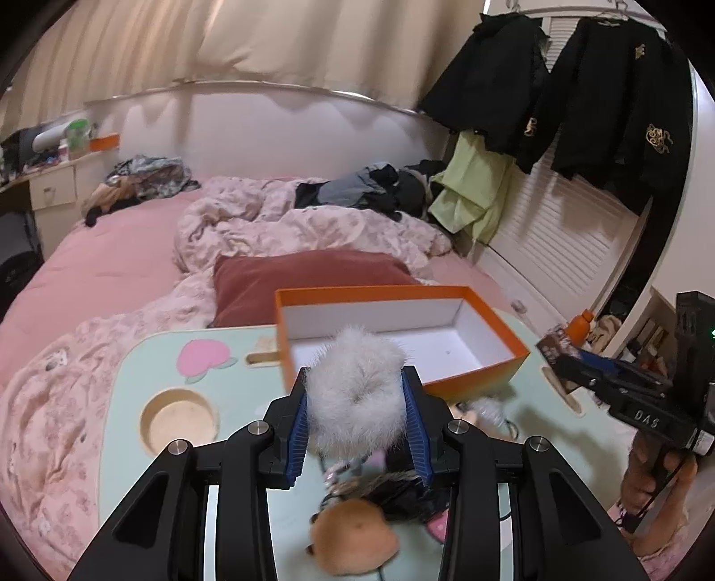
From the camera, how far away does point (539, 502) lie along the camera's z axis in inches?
1.53

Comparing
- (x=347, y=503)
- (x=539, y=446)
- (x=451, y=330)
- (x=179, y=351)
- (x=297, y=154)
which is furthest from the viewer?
(x=297, y=154)

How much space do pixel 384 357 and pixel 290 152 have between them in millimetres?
1460

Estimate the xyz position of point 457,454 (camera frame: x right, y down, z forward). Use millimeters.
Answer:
(26, 41, 63)

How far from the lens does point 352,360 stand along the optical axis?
0.101 metres

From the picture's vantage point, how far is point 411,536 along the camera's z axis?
15.4 centimetres

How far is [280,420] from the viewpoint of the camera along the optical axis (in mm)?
76

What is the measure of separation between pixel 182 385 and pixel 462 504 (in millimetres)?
253

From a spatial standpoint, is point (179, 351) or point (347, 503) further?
point (179, 351)

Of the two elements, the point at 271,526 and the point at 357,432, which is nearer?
the point at 357,432

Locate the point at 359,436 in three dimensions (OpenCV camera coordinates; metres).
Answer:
(0.000, 0.047, 0.088)

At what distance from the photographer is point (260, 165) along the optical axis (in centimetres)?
126.3

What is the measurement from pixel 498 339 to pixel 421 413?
26.6cm

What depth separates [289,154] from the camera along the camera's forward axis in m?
1.264

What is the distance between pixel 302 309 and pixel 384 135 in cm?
135.5

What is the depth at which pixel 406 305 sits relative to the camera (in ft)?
1.044

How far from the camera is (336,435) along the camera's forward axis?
3.42 inches

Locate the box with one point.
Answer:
(474,380)

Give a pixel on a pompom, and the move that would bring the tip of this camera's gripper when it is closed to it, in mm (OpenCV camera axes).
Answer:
(358, 398), offset (0, -1, -36)
